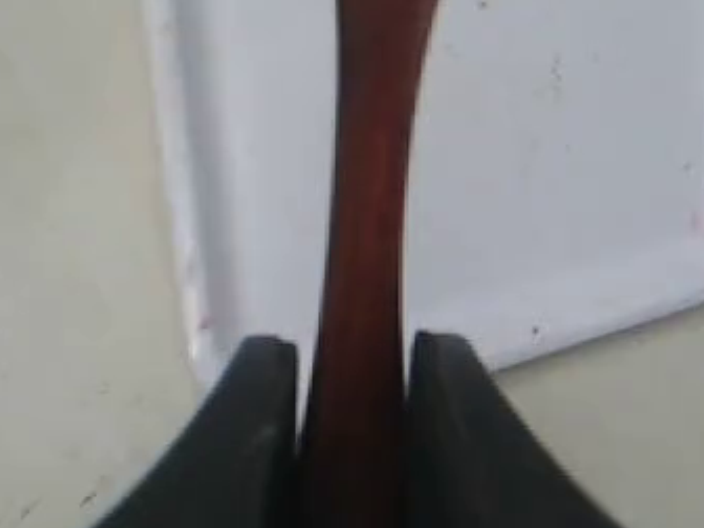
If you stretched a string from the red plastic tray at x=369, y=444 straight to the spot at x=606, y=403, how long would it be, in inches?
Not visible.
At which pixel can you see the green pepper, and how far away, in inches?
Can't see any green pepper.
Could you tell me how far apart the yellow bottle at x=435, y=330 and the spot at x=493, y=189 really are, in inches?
Not found.
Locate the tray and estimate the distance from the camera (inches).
x=617, y=76, 11.8 inches
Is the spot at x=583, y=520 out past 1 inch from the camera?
Yes.
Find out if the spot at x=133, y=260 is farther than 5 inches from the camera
Yes.
